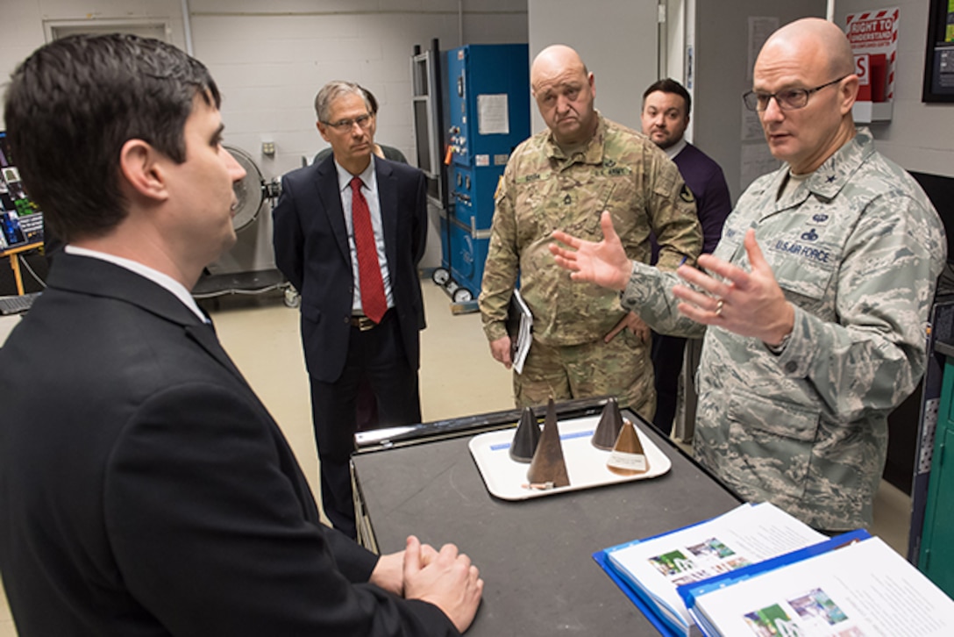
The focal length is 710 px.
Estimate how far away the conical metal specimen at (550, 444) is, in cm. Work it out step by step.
Endpoints: (549, 398), (567, 486)
Real span ≈ 16.9 cm
Span in pixels = sqrt((567 - 549)^2 + (486 - 398)^2) = 90 px
Depth = focal length * real span / span in pixels = 710 * 16.9 / 90 = 133.3 cm
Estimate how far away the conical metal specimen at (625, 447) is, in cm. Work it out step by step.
Endpoints: (628, 419), (628, 475)
Real span ≈ 10.9 cm
Span in pixels = 475 - 419 = 56 px
Depth = focal length * real span / span in pixels = 710 * 10.9 / 56 = 138.2 cm
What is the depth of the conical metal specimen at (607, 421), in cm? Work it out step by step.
Endpoints: (617, 401), (598, 449)
Real span ≈ 10.5 cm
Span in pixels = sqrt((617 - 598)^2 + (449 - 401)^2) = 52 px
Depth = focal length * real span / span in pixels = 710 * 10.5 / 52 = 143.4 cm
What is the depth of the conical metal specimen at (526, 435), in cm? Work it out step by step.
Endpoints: (532, 408), (515, 461)
Real span ≈ 11.4 cm
Span in pixels = sqrt((532 - 515)^2 + (461 - 408)^2) = 56 px
Depth = focal length * real span / span in pixels = 710 * 11.4 / 56 = 144.5 cm
